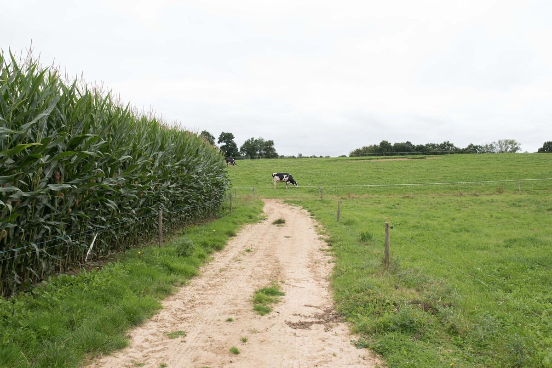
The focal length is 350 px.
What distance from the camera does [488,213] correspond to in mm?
17266

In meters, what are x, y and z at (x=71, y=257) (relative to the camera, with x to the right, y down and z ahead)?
(-3.84, 1.38, 6.58)

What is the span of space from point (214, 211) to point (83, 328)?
40.3 ft

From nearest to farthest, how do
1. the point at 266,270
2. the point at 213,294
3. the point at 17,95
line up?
the point at 17,95, the point at 213,294, the point at 266,270

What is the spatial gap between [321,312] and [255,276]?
220cm

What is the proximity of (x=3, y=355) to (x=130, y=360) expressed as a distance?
4.11 feet

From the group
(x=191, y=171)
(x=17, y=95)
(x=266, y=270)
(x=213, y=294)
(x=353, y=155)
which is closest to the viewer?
(x=17, y=95)

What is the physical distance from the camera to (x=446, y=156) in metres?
50.4

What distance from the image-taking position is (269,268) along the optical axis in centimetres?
834

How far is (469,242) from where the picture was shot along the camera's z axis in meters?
11.2

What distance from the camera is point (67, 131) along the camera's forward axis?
237 inches

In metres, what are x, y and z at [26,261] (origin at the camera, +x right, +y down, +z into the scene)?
(-3.84, 1.19, 5.39)

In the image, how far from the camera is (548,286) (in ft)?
23.0

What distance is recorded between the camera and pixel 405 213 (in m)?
18.0

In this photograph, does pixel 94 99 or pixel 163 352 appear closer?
pixel 163 352

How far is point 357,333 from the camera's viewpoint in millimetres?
4980

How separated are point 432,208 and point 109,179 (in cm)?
1798

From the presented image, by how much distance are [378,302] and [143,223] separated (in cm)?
639

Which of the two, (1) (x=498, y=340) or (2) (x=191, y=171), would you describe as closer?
(1) (x=498, y=340)

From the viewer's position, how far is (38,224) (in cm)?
544

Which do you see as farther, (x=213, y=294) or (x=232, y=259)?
(x=232, y=259)

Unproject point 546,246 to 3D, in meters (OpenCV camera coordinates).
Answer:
(8.01, 1.87, 10.38)

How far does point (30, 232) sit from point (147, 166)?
12.5 feet
